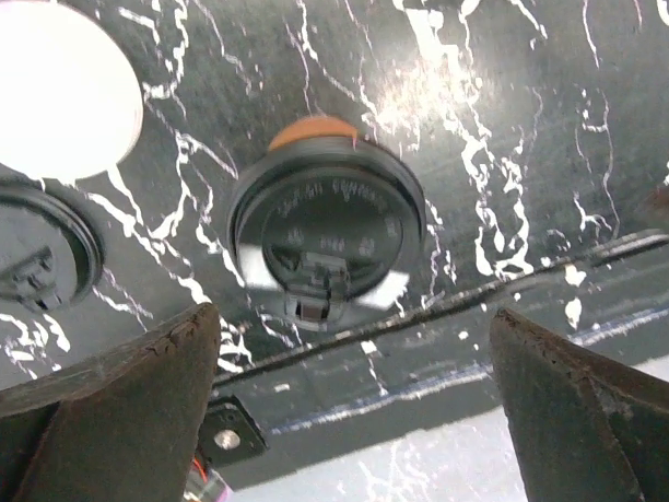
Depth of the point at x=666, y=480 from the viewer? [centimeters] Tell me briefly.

Along the camera's viewing axis, the point at x=666, y=480 is 6 centimeters out.

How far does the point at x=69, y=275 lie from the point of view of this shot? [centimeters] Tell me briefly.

The camera sees the point at x=69, y=275 at a depth of 29 centimeters.

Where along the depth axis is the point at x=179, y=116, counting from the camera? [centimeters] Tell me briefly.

Relative to the camera, the point at x=179, y=116 sits at a depth of 27 centimeters.

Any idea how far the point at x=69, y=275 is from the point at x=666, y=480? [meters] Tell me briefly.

Taking depth into account, the point at x=69, y=275 and the point at x=666, y=480 are 0.31 meters apart.

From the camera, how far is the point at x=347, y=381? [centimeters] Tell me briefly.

The camera sees the point at x=347, y=381 at a depth of 39 centimeters.

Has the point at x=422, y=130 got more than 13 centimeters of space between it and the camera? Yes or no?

yes

